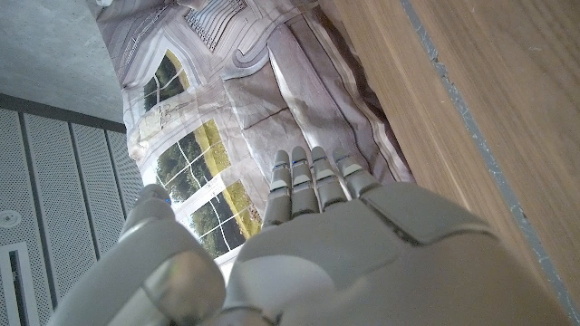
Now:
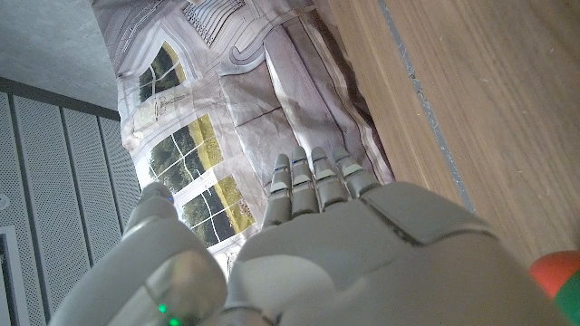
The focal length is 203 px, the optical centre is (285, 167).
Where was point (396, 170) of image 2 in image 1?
[414, 166]
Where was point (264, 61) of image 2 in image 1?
[268, 61]
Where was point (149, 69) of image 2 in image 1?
[153, 78]
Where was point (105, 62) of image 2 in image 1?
[111, 76]
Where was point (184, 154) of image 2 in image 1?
[190, 161]
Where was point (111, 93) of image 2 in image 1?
[118, 106]
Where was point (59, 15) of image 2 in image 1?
[65, 32]
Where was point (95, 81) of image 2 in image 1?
[102, 95]
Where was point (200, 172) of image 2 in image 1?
[207, 179]
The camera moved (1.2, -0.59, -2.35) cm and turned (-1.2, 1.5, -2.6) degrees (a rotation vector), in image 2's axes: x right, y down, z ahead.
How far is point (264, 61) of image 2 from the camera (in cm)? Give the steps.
In image 1: (268, 61)
Lens distortion: small, but non-square pixels can throw off triangulation
Depth by eye ≈ 63.1 cm
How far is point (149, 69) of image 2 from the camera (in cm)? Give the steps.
In image 1: (153, 78)
Lens distortion: small, but non-square pixels can throw off triangulation
Depth by eye ≈ 77.7 cm
